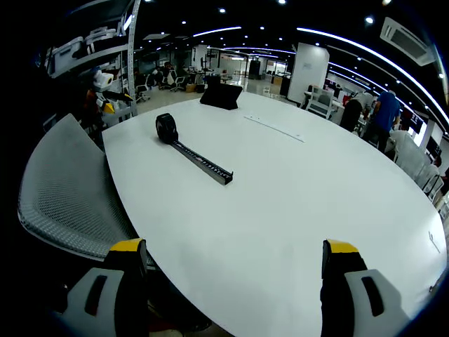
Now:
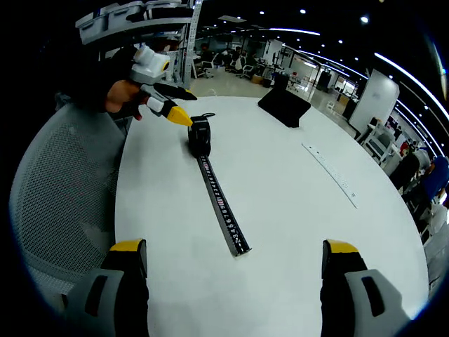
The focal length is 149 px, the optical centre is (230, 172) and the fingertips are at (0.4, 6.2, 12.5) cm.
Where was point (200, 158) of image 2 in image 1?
[172, 143]
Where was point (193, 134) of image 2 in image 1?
[163, 126]
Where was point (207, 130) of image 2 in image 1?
[173, 121]
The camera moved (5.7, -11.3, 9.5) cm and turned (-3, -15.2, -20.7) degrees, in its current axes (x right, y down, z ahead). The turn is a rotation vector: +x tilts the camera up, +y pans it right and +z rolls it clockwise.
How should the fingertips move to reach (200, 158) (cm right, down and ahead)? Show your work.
Same point in image 1: (172, 143)
Lens distortion: too large to triangulate
Depth by eye ≈ 33.9 cm
Right of the camera = (x − centre x) × depth / focal length = (200 − 230) × 33.9 / 149 = -6.8 cm
Down from the camera = (y − centre y) × depth / focal length = (158 − 172) × 33.9 / 149 = -3.2 cm
From the fingertips = (right, down, depth) − fingertips = (-6.8, -3.2, 33.9) − (0.4, 6.2, 12.5) = (-7.2, -9.4, 21.4) cm
Between the fingers? no
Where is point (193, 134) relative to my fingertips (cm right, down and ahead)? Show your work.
Same point in image 1: (163, 126)
Lens distortion: too large to triangulate
Depth by eye ≈ 32.3 cm
Right of the camera ≈ -8.2 cm
Down from the camera ≈ -8.6 cm
From the fingertips = (right, down, depth) − fingertips = (-8.2, -8.6, 32.3) − (0.4, 6.2, 12.5) = (-8.6, -14.8, 19.8) cm
Between the fingers? no
